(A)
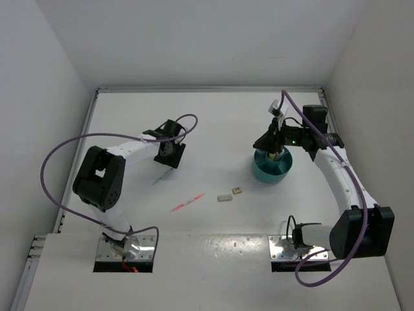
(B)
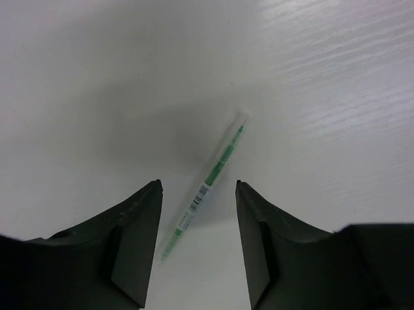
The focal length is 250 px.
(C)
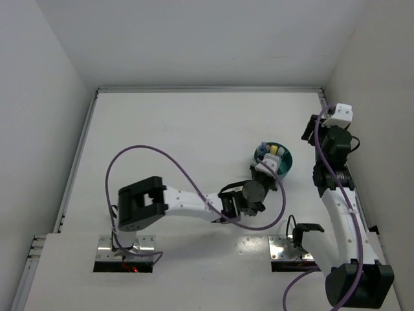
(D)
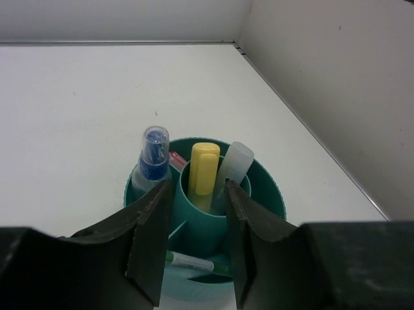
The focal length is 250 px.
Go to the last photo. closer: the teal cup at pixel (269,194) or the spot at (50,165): the teal cup at pixel (269,194)
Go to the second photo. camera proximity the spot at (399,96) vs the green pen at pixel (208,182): the spot at (399,96)
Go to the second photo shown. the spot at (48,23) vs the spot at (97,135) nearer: the spot at (48,23)
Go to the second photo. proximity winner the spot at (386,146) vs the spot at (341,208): the spot at (386,146)
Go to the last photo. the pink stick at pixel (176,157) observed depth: 26.6 cm
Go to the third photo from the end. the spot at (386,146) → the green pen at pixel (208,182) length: 11.2 cm
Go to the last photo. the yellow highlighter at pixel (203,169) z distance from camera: 20.8 cm
